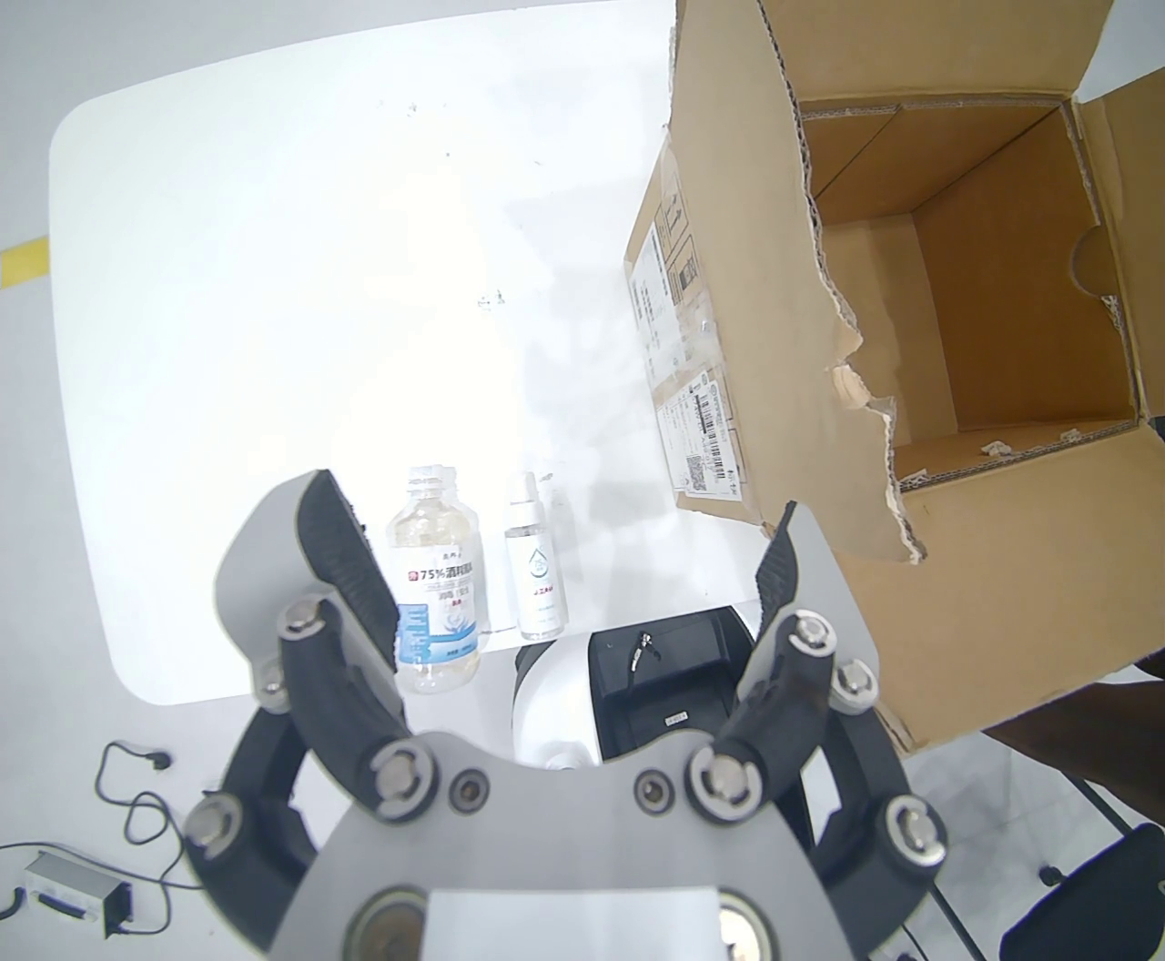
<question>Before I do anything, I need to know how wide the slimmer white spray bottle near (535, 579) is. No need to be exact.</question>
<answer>approximately 4 cm</answer>
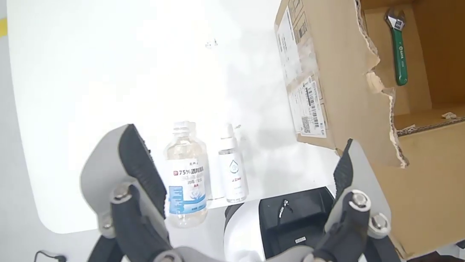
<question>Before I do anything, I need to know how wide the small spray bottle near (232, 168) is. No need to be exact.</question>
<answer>approximately 4 cm</answer>
